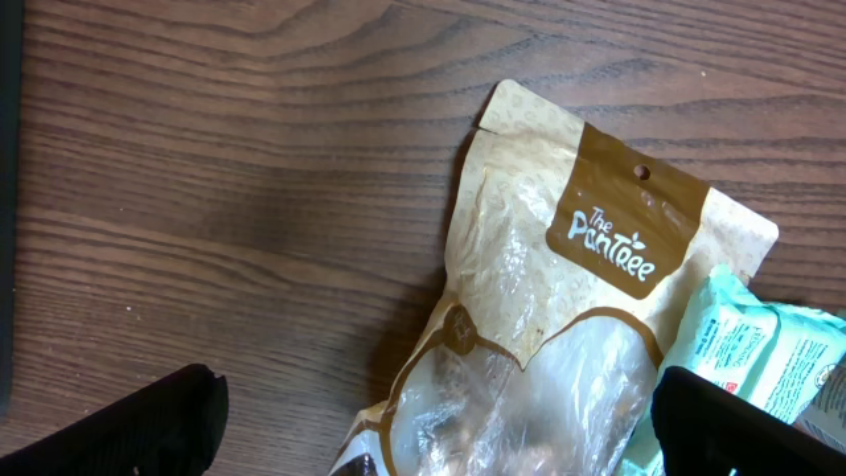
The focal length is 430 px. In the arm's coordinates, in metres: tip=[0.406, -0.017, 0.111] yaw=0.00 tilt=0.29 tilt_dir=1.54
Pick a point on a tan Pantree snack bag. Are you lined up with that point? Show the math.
Tan Pantree snack bag: pixel (591, 233)
Where the gripper would land: (420, 268)
Offset right in the image: about 0.072 m
Offset up in the image: about 0.023 m
Image right, in the arm's axes = (cos(yaw), sin(yaw)) = (cos(0.00), sin(0.00)) = (1.000, 0.000)
Image up, in the arm's axes = (-sin(yaw), cos(yaw)) = (0.000, 1.000)
Move = offset right * image right + offset up * image up = 0.072 * (1.000, 0.000) + 0.023 * (0.000, 1.000) = (0.072, 0.023) m
New position = tip + move = (0.406, -0.017) + (0.072, 0.023) = (0.478, 0.006) m
Distance to move = sqrt(0.072^2 + 0.023^2) = 0.076 m
Lined up (within 0.02 m)? 0.076 >= 0.02, so no
